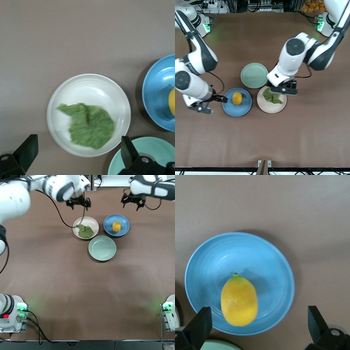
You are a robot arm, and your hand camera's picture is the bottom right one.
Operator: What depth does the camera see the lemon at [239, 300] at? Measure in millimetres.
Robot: 257 millimetres
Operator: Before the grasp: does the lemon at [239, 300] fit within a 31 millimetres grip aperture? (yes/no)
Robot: No
